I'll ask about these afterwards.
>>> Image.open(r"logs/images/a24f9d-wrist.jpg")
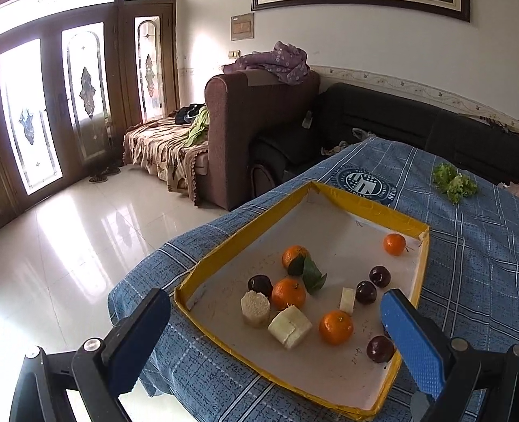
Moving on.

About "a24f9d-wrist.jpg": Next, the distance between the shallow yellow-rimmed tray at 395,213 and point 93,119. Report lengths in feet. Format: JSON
{"result_ft": 10}
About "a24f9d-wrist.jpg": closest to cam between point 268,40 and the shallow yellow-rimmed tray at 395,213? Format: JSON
{"result": "shallow yellow-rimmed tray at 395,213"}
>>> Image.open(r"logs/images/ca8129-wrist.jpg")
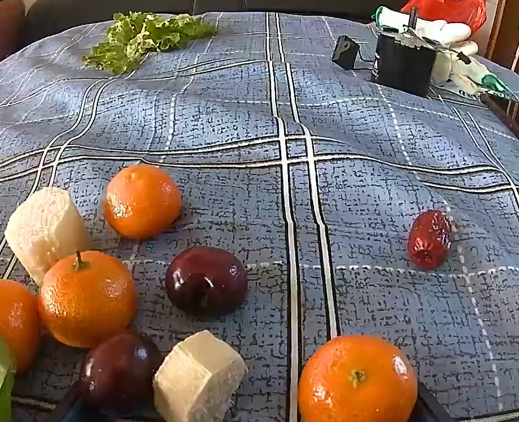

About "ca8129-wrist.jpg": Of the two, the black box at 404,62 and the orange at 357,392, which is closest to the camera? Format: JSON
{"result": "orange"}
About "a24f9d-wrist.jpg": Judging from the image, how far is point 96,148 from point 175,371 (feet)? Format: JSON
{"result_ft": 10}
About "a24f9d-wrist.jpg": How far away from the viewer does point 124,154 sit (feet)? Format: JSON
{"result_ft": 8}
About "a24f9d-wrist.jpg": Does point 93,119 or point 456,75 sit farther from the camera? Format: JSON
{"result": "point 93,119"}
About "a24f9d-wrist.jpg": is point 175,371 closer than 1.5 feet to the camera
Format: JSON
{"result": true}
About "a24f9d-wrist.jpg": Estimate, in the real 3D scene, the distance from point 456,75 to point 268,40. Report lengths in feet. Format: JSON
{"result_ft": 5}
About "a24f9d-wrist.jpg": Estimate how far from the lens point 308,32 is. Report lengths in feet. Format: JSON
{"result_ft": 6}
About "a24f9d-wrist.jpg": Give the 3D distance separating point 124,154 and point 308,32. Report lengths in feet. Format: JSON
{"result_ft": 7}
